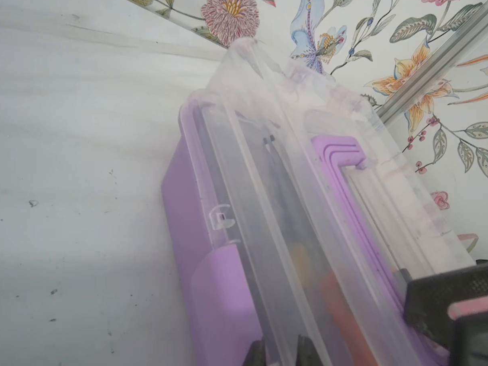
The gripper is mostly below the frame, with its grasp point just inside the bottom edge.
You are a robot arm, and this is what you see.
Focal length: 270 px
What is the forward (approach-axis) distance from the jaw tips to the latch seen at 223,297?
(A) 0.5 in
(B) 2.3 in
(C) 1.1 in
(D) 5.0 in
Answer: C
